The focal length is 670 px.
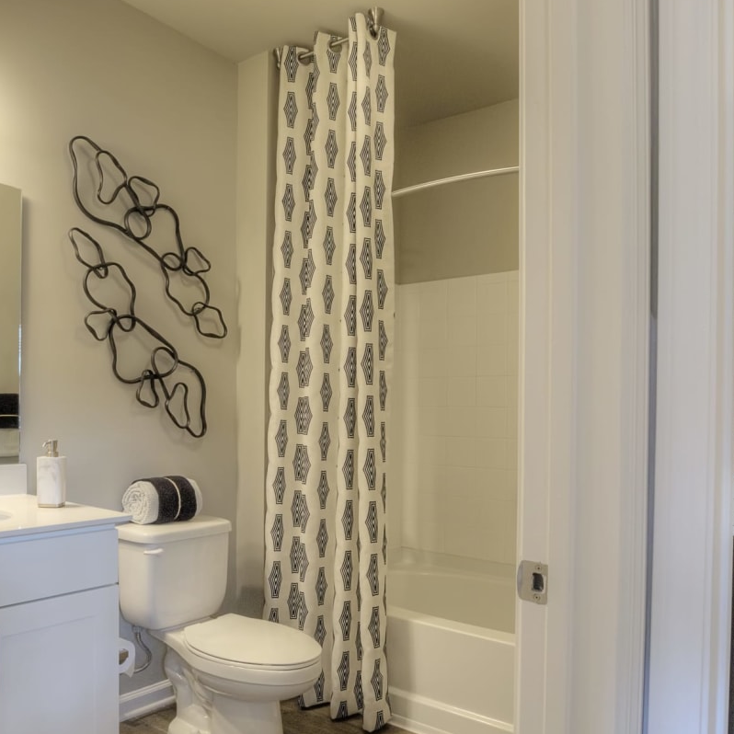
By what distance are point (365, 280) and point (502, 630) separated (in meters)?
1.56

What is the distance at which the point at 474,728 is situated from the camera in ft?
7.19

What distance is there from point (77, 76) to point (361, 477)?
5.53 feet

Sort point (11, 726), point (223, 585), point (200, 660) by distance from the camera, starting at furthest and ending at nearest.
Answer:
point (223, 585)
point (200, 660)
point (11, 726)

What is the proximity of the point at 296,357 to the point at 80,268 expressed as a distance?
2.69ft

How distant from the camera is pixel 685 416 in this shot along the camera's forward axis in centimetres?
88

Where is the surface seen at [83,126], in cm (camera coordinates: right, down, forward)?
(-97, -82, 230)

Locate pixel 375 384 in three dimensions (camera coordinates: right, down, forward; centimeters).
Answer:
(3, 6, 243)

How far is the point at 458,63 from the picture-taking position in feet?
9.23

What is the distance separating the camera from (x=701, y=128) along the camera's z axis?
35.2 inches

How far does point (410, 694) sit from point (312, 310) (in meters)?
1.44

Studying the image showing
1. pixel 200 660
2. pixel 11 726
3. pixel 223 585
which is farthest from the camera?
pixel 223 585

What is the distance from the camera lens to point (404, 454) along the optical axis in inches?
134

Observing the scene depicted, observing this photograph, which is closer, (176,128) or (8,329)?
(8,329)

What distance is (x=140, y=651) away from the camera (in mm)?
2377

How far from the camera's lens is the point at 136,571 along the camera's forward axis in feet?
7.03

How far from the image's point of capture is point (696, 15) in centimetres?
91

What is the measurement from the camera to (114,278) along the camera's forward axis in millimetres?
2373

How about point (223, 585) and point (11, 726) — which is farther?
point (223, 585)

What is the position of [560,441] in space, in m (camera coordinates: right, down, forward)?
(0.25, 0.09, 0.86)

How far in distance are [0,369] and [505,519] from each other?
213cm

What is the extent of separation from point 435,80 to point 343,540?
199cm
